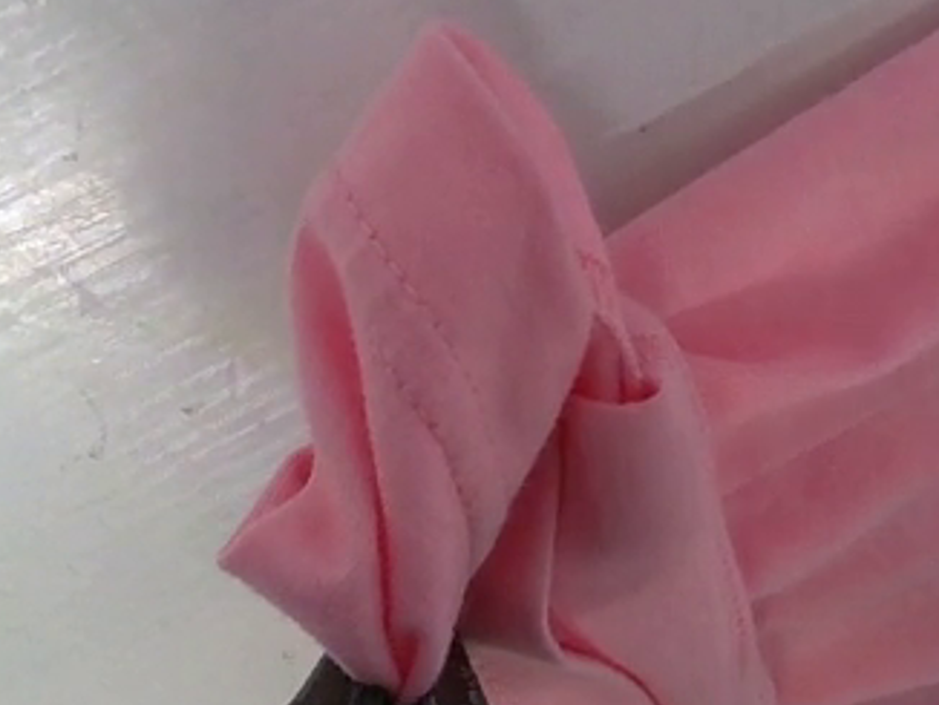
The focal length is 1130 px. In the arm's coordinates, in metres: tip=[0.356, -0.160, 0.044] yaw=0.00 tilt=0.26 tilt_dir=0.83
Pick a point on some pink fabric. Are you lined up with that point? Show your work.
Pink fabric: at (900, 487)
Going straight down, the gripper lands at: (382, 481)
Offset right in the image ≈ 0.079 m
Offset up in the image ≈ 0.002 m
Image right, in the arm's axes = (cos(yaw), sin(yaw)) = (cos(0.00), sin(0.00)) = (1.000, 0.000)
Image up, in the arm's axes = (-sin(yaw), cos(yaw)) = (0.000, 1.000)
Move = offset right × image right + offset up × image up = 0.079 × (1.000, 0.000) + 0.002 × (0.000, 1.000) = (0.079, 0.002) m
Goal = tip + move = (0.356, -0.160) + (0.079, 0.002) = (0.435, -0.158) m
Length of the move = √(0.079² + 0.002²) = 0.079 m
Lined up (within 0.02 m)? 0.079 ≥ 0.02, so no
